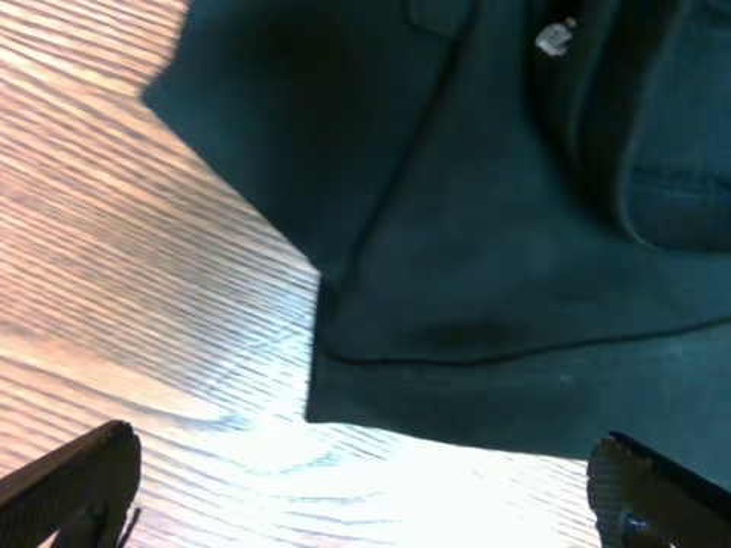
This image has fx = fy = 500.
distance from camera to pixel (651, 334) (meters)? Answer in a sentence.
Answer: Pixel (651, 334) sits 0.15m from the camera.
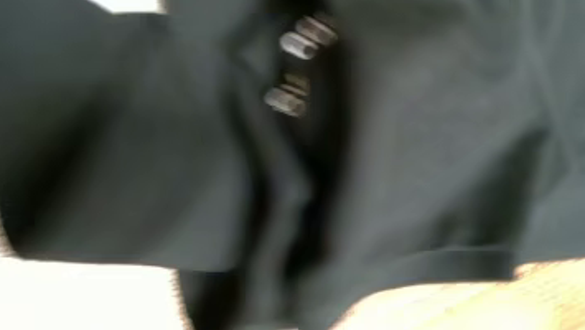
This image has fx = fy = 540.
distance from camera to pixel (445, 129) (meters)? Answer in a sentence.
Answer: Pixel (445, 129) sits 0.25m from the camera.
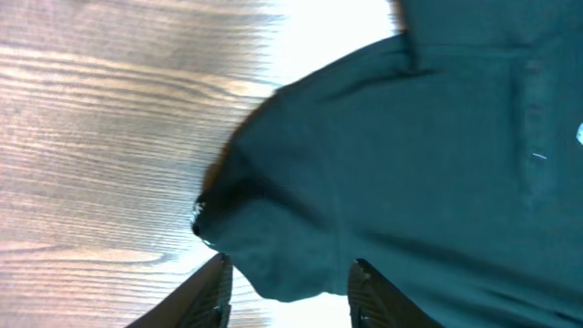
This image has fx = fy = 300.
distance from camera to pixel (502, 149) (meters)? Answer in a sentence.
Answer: Pixel (502, 149) sits 0.25m from the camera.
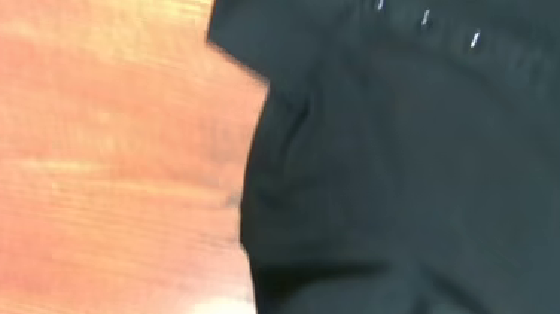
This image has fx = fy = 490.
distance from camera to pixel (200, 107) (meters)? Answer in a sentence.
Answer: Pixel (200, 107) sits 0.39m from the camera.
